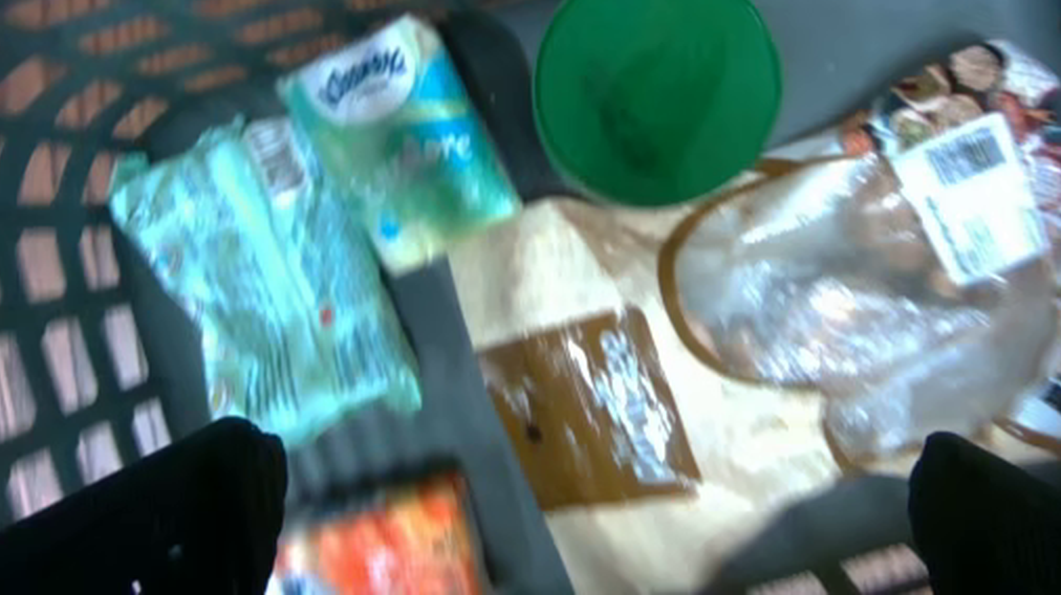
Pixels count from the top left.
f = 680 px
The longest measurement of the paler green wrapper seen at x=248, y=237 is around 0.107 m.
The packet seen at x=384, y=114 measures 0.053 m across.
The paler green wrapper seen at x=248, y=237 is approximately 0.062 m in width.
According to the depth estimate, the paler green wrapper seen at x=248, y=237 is 0.235 m from the camera.
